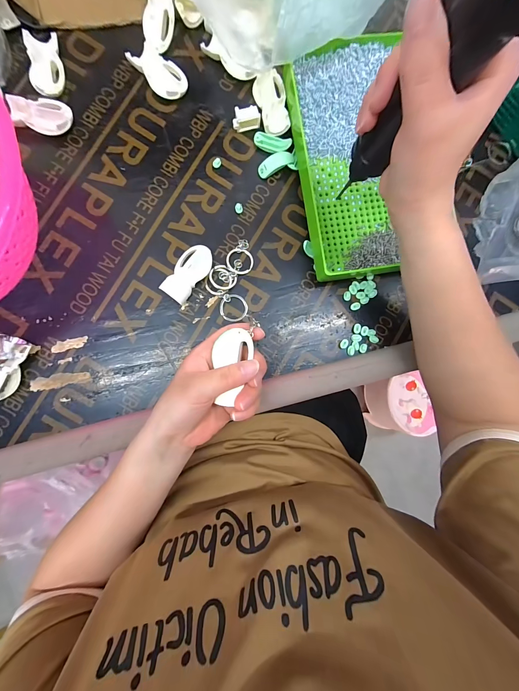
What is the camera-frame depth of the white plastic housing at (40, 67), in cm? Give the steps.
Opposite edges: (50, 33), (60, 95)
True size across the line of sight ≈ 6.5 cm
Size in the image = √((60 − 50)² + (95 − 33)²) = 63 px
Focal length ≈ 270 px
Distance from the camera = focal length × true size / size in the image = 270 × 6.5 / 63 = 27.9 cm
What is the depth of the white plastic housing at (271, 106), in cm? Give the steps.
Opposite edges: (263, 73), (283, 134)
True size across the line of sight ≈ 7.1 cm
Size in the image = √((283 − 263)² + (134 − 73)²) = 64 px
Distance from the camera = focal length × true size / size in the image = 270 × 7.1 / 64 = 30.0 cm
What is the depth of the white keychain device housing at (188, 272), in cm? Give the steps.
Opposite edges: (208, 247), (169, 297)
True size across the line of sight ≈ 6.6 cm
Size in the image = √((208 − 169)² + (297 − 247)²) = 63 px
Distance from the camera = focal length × true size / size in the image = 270 × 6.6 / 63 = 28.3 cm
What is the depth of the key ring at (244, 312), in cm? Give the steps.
Opposite edges: (233, 293), (233, 323)
True size across the line of sight ≈ 3.2 cm
Size in the image = 323 − 293 = 30 px
Distance from the camera = focal length × true size / size in the image = 270 × 3.2 / 30 = 28.8 cm
